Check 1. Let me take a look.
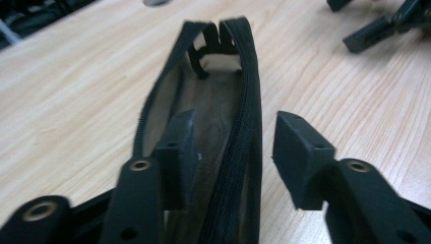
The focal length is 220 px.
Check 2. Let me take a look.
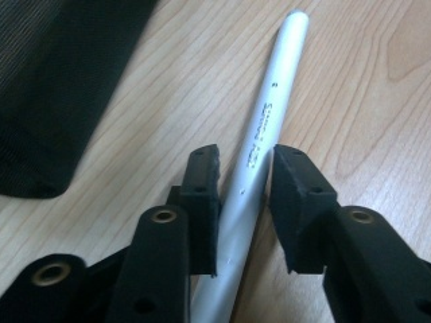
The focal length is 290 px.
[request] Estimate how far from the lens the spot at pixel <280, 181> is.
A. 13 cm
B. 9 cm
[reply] B
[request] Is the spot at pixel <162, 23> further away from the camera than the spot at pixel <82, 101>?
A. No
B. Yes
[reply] B
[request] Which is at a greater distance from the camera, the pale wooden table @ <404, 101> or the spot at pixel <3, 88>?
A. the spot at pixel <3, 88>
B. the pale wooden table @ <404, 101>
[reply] B
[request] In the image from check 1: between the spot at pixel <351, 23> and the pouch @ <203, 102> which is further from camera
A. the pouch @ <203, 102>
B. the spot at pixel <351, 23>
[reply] B
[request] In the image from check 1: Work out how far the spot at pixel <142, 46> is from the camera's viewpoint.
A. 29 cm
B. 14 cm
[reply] A
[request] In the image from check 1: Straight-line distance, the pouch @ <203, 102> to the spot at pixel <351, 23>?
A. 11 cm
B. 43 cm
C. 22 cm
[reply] C
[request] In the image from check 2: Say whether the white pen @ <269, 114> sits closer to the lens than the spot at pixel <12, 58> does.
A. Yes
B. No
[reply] B
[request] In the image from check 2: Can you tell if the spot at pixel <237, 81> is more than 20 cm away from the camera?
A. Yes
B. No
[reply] B
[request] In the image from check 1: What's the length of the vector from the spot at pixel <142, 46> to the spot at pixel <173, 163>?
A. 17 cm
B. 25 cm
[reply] B
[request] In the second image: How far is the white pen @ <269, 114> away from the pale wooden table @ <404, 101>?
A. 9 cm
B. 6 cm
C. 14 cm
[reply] B
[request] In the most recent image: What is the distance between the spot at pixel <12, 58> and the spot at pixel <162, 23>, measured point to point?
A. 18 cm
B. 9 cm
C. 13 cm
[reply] B
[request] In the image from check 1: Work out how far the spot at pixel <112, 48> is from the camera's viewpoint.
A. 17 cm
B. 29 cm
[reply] B
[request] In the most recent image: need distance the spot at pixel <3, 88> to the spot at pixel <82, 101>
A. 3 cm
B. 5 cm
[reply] A
